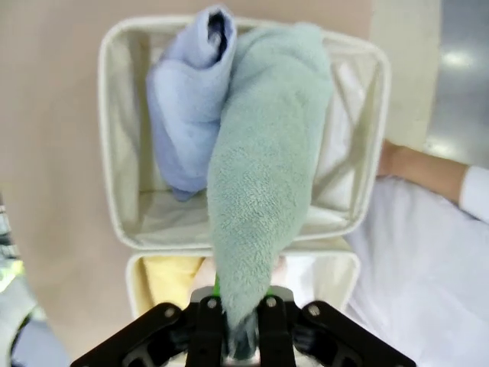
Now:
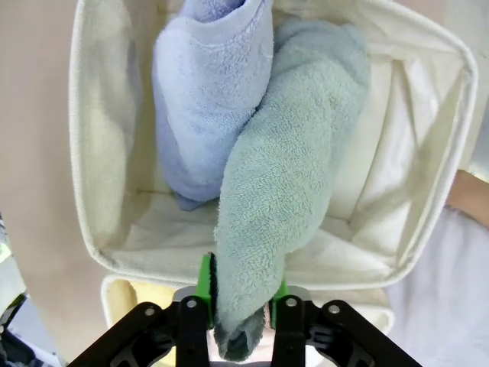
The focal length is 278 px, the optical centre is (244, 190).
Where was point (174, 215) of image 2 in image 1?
[173, 205]
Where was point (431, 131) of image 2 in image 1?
[362, 113]
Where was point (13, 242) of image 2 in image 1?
[23, 260]
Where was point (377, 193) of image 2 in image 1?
[329, 166]
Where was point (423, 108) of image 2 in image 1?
[354, 97]
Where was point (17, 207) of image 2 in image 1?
[26, 225]
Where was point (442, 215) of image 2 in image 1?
[389, 179]
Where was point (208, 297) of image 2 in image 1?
on the gripper
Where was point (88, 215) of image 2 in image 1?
[117, 206]
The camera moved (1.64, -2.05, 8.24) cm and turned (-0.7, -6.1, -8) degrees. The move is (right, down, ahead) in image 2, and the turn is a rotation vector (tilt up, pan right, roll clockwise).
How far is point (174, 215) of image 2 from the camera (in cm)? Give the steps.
In image 1: (173, 205)
Lens distortion: small
Without the rotation = (173, 205) rotated by (0.7, 6.1, 8) degrees = (203, 194)
Shift in x = 203 - 174 = 29 px
Pixels from centre = 203 - 244 = -41 px
Depth = (focal length * move right - pixels from centre * move ahead) / shift = (278 * 1.64 - (-41) * 8.24) / 29 = (455.92 - (-337.84)) / 29 = 793.76 / 29 = 27.4 cm
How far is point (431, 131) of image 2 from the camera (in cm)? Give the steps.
In image 1: (362, 113)
Lens distortion: too large to triangulate
Depth ~ 21.4 cm
